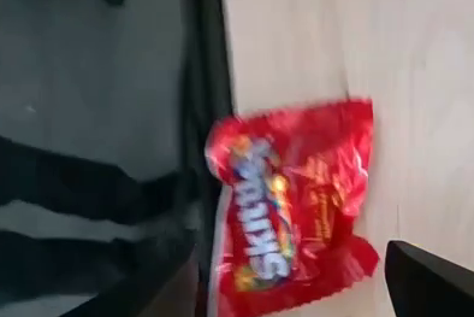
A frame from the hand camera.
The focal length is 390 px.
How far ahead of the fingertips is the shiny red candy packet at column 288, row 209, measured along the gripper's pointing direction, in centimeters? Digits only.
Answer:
4.2
